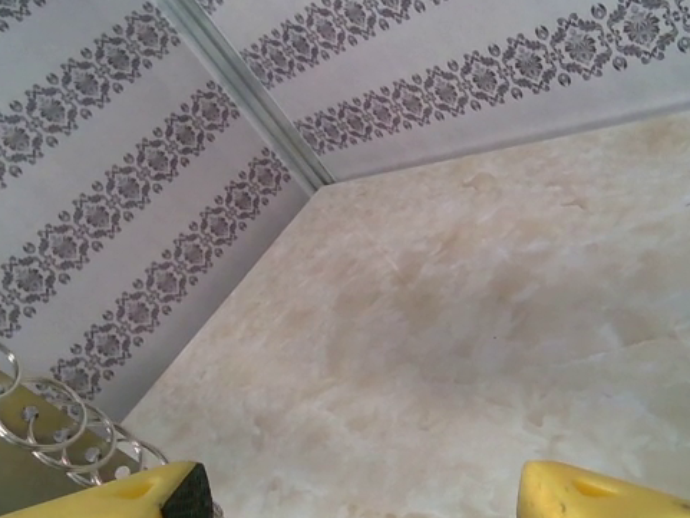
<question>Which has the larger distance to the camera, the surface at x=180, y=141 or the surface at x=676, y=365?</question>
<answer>the surface at x=180, y=141</answer>
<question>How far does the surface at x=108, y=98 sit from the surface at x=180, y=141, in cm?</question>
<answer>around 11.2 centimetres</answer>
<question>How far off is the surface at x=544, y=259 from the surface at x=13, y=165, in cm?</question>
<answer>around 65.2 centimetres</answer>
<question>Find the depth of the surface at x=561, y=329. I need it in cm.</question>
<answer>around 39.8 centimetres</answer>
